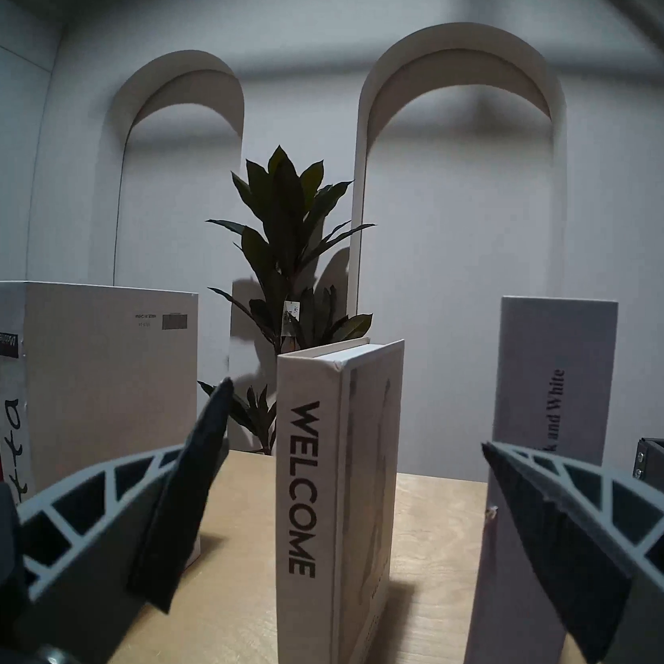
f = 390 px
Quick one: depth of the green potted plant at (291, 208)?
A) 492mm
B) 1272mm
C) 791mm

B

